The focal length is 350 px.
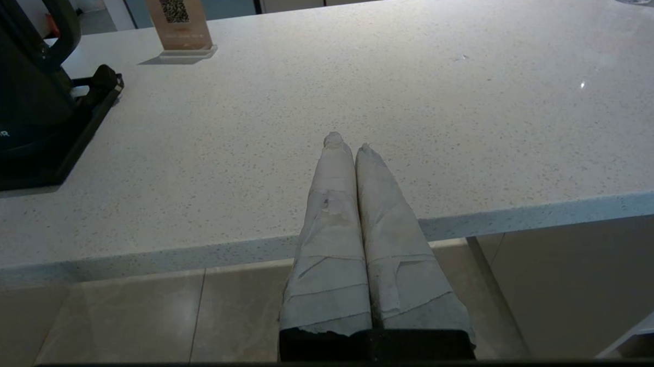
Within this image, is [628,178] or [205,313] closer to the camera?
[628,178]

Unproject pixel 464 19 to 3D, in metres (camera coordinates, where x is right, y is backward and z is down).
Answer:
(0.252, -0.638, -0.299)

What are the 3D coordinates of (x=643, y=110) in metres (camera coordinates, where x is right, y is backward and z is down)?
(0.379, -0.419, -0.087)

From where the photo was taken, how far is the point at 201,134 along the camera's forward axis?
45.0cm

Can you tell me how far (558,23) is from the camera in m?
0.60

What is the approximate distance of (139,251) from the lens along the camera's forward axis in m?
0.33

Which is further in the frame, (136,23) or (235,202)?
(136,23)

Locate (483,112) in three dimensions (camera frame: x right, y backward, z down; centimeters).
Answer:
(19.5, -43.5, -8.9)

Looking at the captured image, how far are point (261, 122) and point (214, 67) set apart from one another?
0.647ft

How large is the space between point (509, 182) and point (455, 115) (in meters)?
0.12

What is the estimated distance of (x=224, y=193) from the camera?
37.2cm

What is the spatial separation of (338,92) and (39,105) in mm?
378

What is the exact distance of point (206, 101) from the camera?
51.0 cm

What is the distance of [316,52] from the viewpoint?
59.4cm

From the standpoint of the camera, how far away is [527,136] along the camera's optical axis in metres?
0.40

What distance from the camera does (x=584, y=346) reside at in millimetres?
766

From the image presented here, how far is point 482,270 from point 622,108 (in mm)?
975

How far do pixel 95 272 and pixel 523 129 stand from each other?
0.48 m

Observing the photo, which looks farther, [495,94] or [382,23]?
[382,23]

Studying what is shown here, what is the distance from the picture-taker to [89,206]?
1.231 ft

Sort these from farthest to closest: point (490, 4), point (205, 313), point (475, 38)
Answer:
point (205, 313) > point (490, 4) > point (475, 38)

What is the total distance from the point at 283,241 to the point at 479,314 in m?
1.08

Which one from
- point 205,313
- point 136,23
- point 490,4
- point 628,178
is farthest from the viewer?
point 136,23
